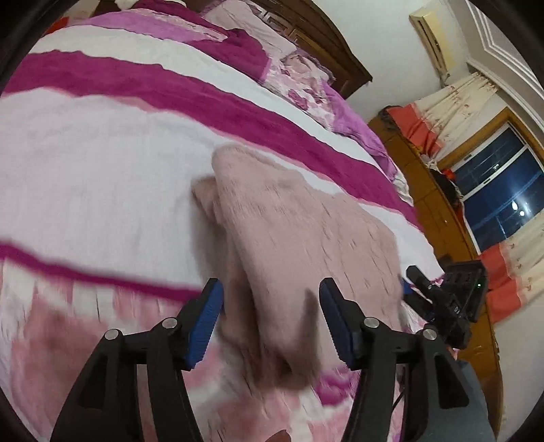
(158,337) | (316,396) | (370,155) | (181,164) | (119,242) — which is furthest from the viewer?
(370,155)

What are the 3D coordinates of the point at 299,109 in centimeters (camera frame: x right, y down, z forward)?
(7.9, -34.3, 53.3)

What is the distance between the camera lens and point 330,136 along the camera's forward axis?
574mm

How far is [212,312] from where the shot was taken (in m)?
0.091

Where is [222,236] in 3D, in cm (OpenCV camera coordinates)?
(-4.0, 0.7, 16.6)

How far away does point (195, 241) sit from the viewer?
0.149 meters

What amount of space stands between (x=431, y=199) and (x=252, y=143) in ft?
5.748

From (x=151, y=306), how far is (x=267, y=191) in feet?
0.372

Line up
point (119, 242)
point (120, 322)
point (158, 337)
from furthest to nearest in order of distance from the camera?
1. point (119, 242)
2. point (120, 322)
3. point (158, 337)

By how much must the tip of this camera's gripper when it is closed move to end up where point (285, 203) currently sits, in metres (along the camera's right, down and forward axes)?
(0.011, -0.054, 0.029)

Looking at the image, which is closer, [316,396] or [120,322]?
[120,322]

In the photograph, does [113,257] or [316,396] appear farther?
[316,396]

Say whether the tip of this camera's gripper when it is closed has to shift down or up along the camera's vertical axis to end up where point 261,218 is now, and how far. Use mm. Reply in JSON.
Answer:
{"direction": "up", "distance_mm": 41}

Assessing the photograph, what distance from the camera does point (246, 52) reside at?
1.733 feet

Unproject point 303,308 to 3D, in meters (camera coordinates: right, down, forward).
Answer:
(0.018, 0.047, 0.115)

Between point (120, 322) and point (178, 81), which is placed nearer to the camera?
point (120, 322)

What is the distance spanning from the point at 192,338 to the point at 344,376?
0.187 meters

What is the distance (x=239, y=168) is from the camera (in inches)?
5.99

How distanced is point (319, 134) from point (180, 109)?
0.399m

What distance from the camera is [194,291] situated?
0.130 metres

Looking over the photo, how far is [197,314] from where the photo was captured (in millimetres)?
78

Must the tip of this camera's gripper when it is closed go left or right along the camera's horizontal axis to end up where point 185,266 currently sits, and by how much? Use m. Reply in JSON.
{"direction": "left", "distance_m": 0.060}

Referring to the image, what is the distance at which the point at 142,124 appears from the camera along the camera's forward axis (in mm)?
165

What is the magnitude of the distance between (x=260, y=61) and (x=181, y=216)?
69.7cm

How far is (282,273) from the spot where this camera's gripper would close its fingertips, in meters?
0.016

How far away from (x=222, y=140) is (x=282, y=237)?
0.163m

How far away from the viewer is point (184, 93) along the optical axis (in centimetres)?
23.8
